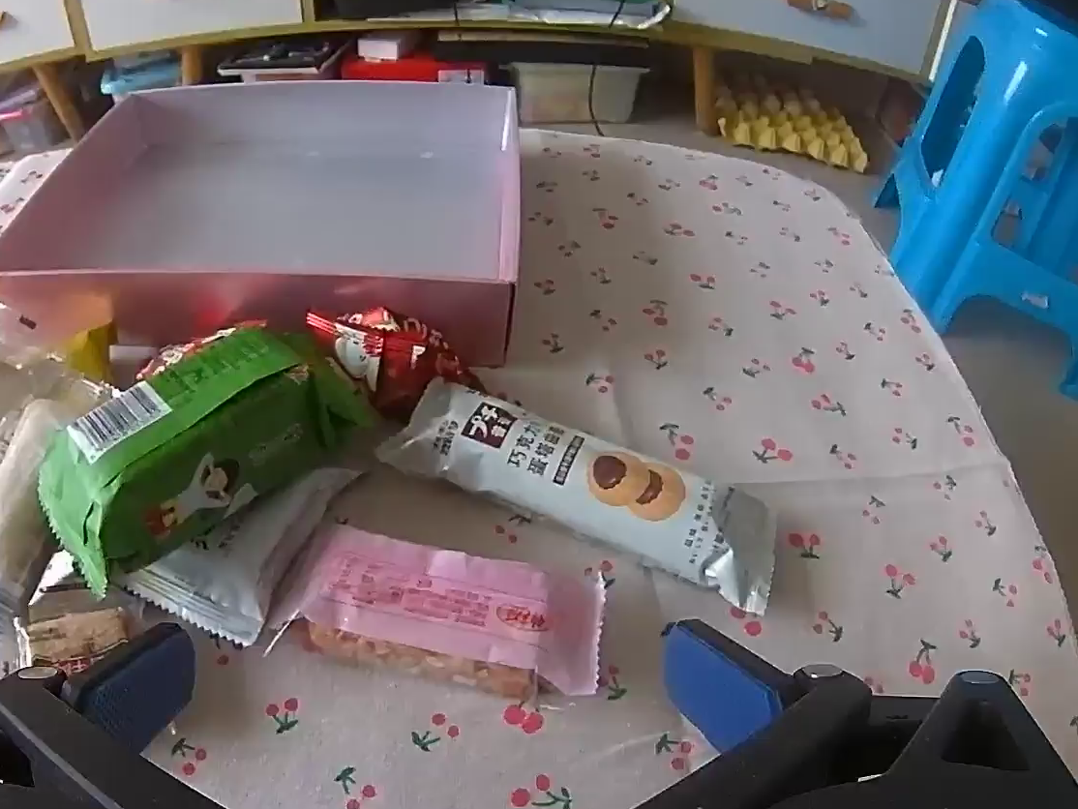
Prompt: distance from camera to the green pack located at (249, 408), in millimetres? Digits only.
Response: 221

Prompt: distance from camera to the pink pack located at (496, 626), in millimetres? Digits only.
Response: 206

Prompt: distance from camera to the blue plastic stool, in millimetres? Digits only.
Response: 664

